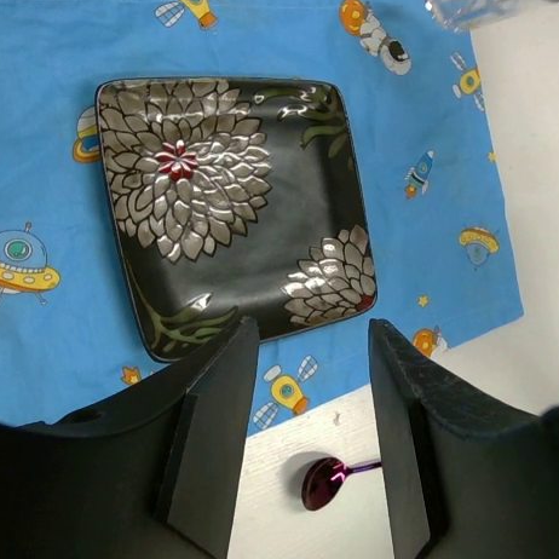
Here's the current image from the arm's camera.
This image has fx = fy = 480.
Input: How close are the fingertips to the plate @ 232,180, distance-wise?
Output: 9 in in a straight line.
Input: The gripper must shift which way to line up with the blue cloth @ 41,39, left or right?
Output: Left!
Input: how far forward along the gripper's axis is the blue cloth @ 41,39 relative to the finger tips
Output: It's 9 in.
